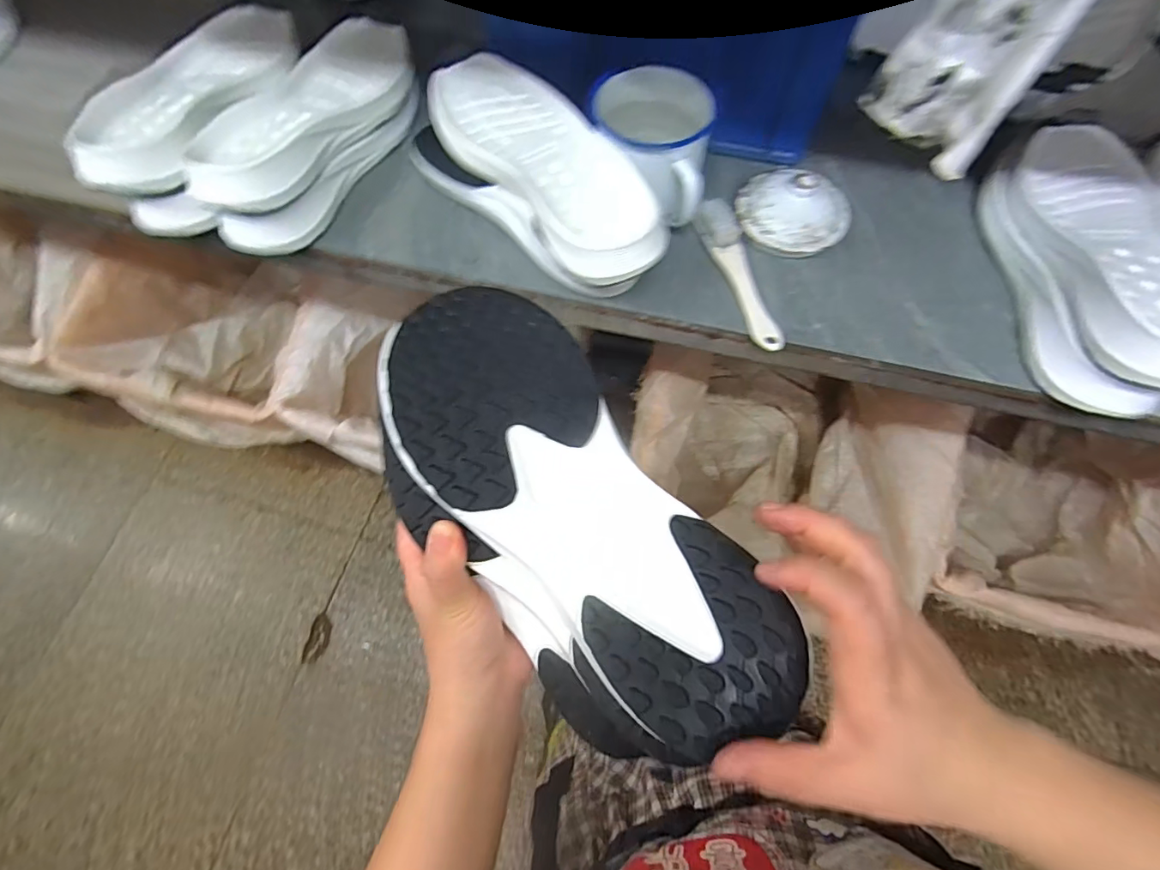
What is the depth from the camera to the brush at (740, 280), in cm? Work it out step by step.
Edge pixels: (706, 199), (767, 351)
Real size parallel to the image plane ≈ 14.9 cm
Apparent size = √((767 - 706)² + (351 - 199)²) = 164 px
Focal length ≈ 520 px
Depth = focal length × real size / apparent size = 520 × 14.9 / 164 = 47.2 cm
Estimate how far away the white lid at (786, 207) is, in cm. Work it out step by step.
Edge pixels: (734, 212), (851, 212)
Real size parallel to the image plane ≈ 11.0 cm
Apparent size = 851 - 734 = 117 px
Depth = focal length × real size / apparent size = 520 × 11.0 / 117 = 48.9 cm
